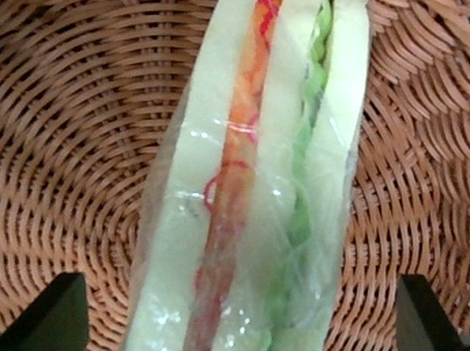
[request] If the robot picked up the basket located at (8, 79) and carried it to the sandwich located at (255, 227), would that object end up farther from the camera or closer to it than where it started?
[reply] closer
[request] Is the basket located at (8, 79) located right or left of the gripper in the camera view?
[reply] left
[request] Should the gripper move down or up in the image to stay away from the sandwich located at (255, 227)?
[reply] down
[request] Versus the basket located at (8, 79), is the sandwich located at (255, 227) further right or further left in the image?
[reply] right
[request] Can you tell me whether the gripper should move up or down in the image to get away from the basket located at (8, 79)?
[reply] down
